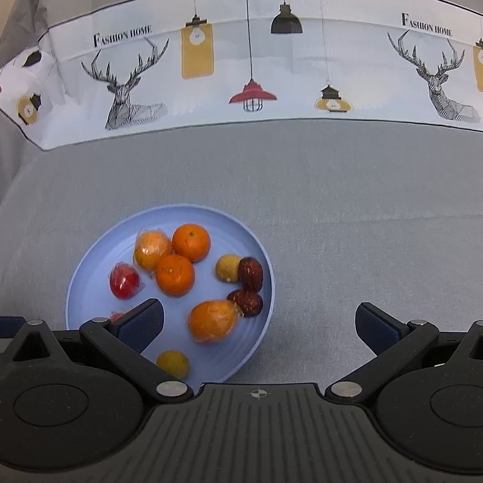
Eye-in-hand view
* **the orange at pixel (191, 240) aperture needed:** 0.037 m.
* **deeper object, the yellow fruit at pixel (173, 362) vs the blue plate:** The blue plate.
